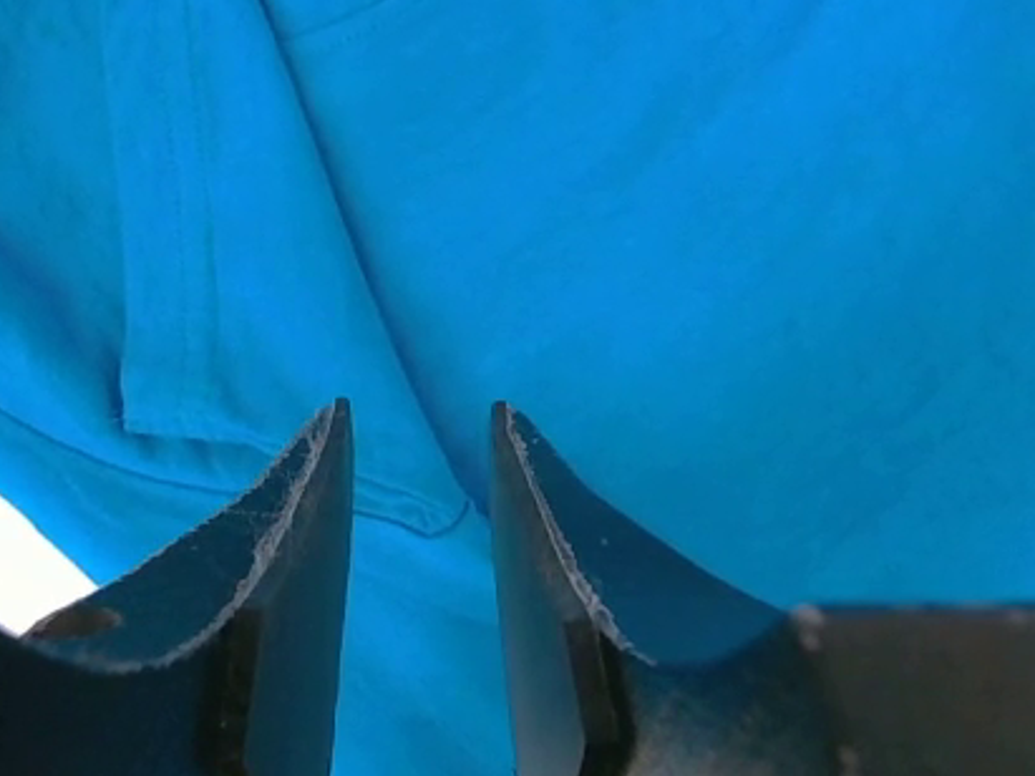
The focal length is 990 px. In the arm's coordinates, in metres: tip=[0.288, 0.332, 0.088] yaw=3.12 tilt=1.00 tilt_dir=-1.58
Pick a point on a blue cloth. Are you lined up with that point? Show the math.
Blue cloth: pixel (839, 71)
Spot straight below the gripper: (427, 436)
Error right in the picture ≈ 0.095 m
Error up in the picture ≈ 0.081 m
Picture right, in the arm's axes = (cos(yaw), sin(yaw)) = (cos(3.12), sin(3.12)) = (-1.000, 0.022)
Picture up, in the arm's axes = (-sin(yaw), cos(yaw)) = (-0.022, -1.000)
Move = error right × picture right + error up × picture up = 0.095 × (-1.000, 0.022) + 0.081 × (-0.022, -1.000) = (-0.097, -0.079) m
Goal = tip + move = (0.288, 0.332) + (-0.097, -0.079) = (0.191, 0.253) m
Length of the move = √((-0.097)² + (-0.079)²) = 0.125 m
Lined up (within 0.02 m)? 0.125 ≥ 0.02, so no
